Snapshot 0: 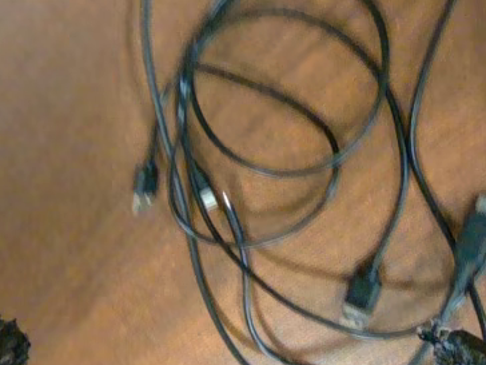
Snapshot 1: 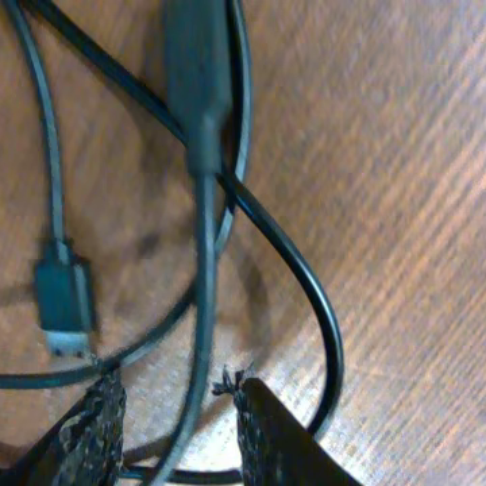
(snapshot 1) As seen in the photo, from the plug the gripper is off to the right.
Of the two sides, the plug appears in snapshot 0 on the right.
